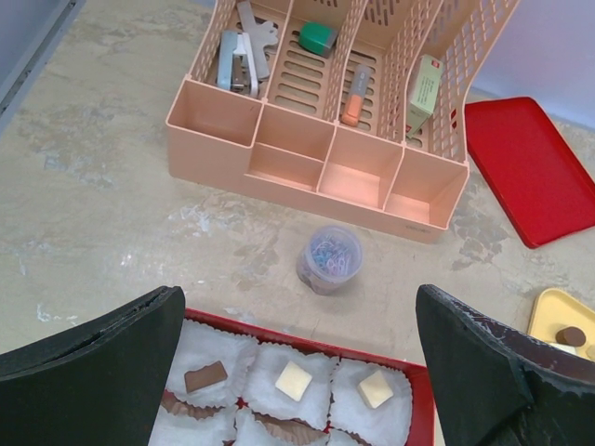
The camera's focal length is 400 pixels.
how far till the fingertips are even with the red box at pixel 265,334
Looks like 9 centimetres.
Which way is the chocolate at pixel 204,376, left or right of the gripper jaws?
Should be left.
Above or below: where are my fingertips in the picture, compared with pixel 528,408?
In the picture, the fingertips are above pixel 528,408.
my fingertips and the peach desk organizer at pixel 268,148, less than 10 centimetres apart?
No.
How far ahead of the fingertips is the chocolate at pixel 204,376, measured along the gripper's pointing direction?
I'd say 6 centimetres.
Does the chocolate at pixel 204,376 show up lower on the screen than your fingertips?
Yes.
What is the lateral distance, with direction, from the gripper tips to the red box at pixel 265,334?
Should be 4 centimetres left.
